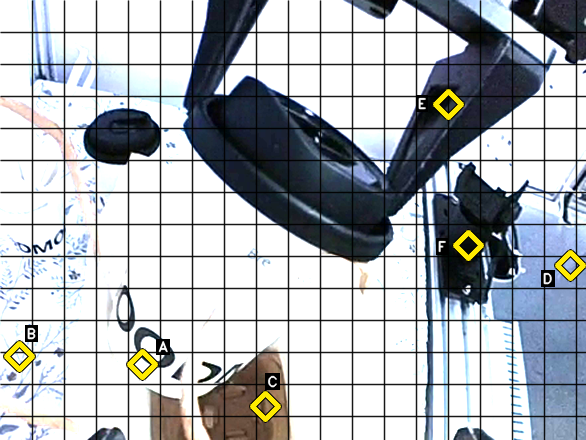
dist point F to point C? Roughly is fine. About 36 cm
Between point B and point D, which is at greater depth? Point D
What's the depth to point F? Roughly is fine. About 58 cm
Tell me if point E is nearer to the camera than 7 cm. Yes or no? No
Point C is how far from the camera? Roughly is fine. About 36 cm
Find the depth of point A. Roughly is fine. About 18 cm
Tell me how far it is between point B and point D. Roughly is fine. About 78 cm
